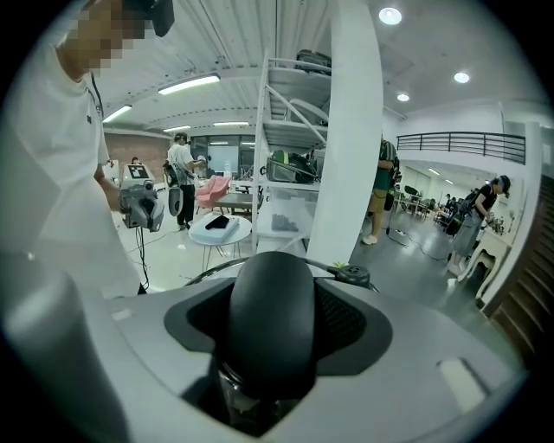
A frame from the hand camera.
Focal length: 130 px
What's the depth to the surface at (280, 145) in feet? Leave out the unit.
5.4
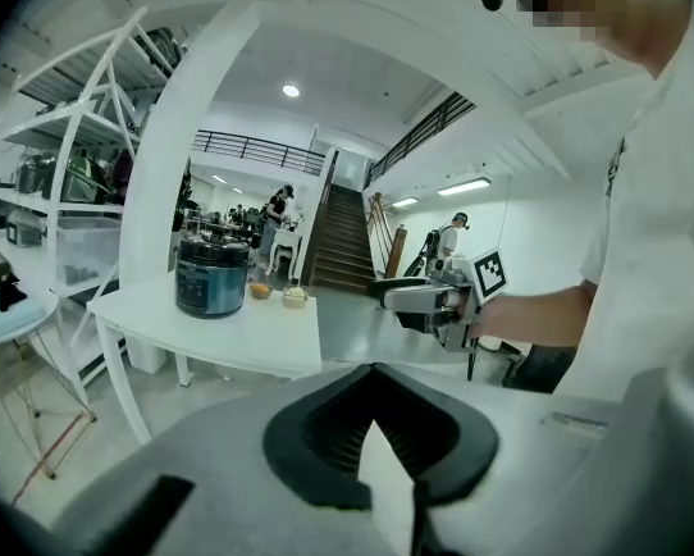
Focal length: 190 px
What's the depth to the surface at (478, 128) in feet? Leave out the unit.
5.4
